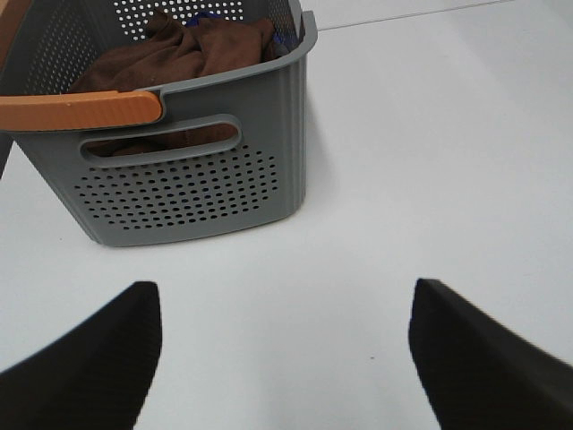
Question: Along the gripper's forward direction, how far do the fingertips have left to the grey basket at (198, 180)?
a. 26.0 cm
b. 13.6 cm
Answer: a

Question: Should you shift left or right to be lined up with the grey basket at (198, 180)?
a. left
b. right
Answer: a

